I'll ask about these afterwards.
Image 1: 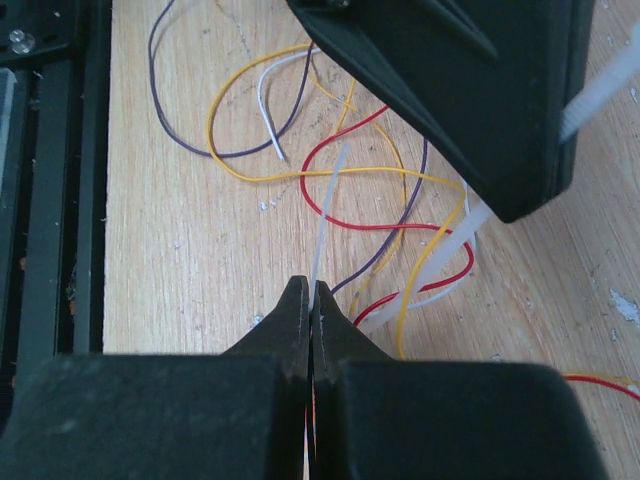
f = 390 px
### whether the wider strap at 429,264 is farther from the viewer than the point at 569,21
Yes.

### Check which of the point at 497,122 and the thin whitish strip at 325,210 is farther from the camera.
Between the point at 497,122 and the thin whitish strip at 325,210, the one lying at greater depth is the thin whitish strip at 325,210.

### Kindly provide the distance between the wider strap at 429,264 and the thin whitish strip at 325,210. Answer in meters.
The direct distance between the wider strap at 429,264 and the thin whitish strip at 325,210 works out to 0.060 meters.

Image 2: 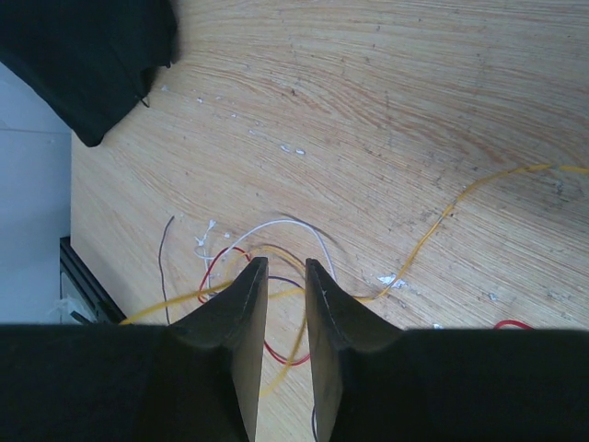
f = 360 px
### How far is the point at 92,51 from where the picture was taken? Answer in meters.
The z-distance from the camera to the point at 92,51 is 0.378 meters.

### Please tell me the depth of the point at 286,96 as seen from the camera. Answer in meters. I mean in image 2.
Seen from the camera, the point at 286,96 lies at a depth of 0.255 meters.

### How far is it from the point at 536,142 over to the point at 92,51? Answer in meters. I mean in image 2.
The actual distance between the point at 536,142 and the point at 92,51 is close to 0.417 meters.

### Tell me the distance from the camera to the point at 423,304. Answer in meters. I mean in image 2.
The camera sees the point at 423,304 at a depth of 0.201 meters.

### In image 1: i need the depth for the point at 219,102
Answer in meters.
Looking through the camera, the point at 219,102 is about 0.237 meters away.

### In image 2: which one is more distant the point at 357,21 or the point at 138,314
Of the two, the point at 357,21 and the point at 138,314, the farther is the point at 138,314.

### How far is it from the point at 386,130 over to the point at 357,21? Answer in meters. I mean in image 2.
The distance from the point at 386,130 to the point at 357,21 is 0.067 meters.

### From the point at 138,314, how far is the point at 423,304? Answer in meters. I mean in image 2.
Going straight from the point at 138,314 to the point at 423,304 covers 0.394 meters.

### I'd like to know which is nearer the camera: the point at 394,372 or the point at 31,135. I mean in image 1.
Of the point at 394,372 and the point at 31,135, the lower depth value goes to the point at 394,372.

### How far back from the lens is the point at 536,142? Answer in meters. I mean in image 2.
The point at 536,142 is at a depth of 0.158 meters.

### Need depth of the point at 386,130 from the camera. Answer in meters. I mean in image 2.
The point at 386,130 sits 0.206 meters from the camera.

